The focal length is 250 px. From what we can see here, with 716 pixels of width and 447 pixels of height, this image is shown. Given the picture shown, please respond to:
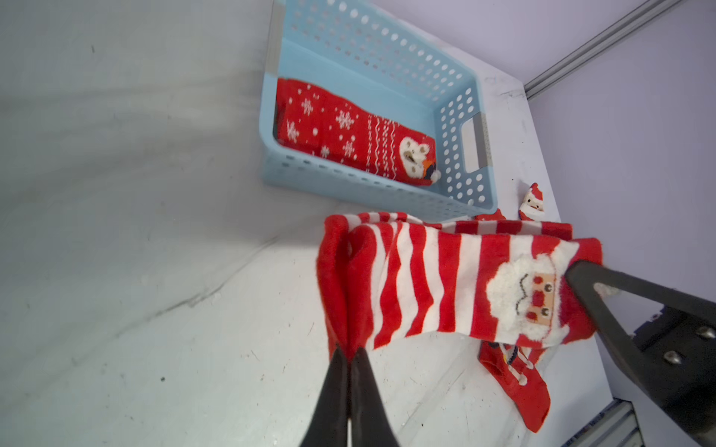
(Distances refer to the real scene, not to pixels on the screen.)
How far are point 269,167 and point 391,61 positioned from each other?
0.24 metres

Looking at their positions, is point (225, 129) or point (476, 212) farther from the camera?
point (476, 212)

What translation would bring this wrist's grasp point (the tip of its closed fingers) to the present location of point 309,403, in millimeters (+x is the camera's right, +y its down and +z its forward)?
(-41, 113, 145)

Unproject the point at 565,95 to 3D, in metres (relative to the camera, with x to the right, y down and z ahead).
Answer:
(0.535, -0.295, 0.631)

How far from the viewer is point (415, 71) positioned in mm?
367

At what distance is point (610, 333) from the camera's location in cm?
17.2

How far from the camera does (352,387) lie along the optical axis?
0.240ft

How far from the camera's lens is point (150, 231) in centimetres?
21.4

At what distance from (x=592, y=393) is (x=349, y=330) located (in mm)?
648

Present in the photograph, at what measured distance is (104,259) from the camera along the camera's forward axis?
0.20 m

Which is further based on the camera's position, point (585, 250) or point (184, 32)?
point (184, 32)

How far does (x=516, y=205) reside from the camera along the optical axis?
1.654 ft

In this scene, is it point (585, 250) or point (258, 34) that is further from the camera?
point (258, 34)

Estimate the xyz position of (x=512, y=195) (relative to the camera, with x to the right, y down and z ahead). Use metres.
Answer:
(0.323, -0.048, 0.507)

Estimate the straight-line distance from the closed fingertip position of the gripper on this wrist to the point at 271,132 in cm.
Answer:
16.7

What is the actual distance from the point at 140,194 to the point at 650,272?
0.83 metres

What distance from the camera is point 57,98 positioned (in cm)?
20.6

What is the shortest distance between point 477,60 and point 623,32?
11.70 inches

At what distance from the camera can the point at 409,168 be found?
0.35m

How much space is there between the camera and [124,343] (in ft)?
0.62

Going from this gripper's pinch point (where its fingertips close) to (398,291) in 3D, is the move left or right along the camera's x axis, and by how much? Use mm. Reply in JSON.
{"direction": "right", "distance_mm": 28}

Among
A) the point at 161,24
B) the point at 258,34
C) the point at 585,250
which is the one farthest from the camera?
the point at 258,34

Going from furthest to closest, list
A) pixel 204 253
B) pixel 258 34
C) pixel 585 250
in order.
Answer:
pixel 258 34 → pixel 204 253 → pixel 585 250

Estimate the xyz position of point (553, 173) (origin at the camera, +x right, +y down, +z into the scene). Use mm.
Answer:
(515, -112, 644)

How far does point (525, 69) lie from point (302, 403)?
819 mm

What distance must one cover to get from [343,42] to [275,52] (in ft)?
0.47

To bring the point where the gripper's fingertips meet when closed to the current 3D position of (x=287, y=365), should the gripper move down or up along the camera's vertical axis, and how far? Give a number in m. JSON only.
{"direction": "down", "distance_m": 0.079}
